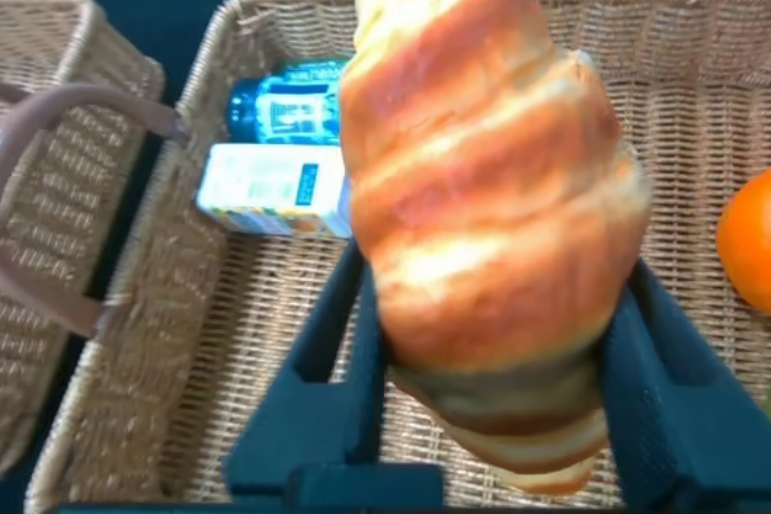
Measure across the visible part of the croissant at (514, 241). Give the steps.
Physical size: about 5.6 cm
Edge pixels: (358, 241), (640, 241)
Size in the image = 640 - 358 = 282 px
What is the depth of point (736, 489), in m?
0.066
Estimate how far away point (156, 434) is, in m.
0.244
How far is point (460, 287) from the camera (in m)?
0.083
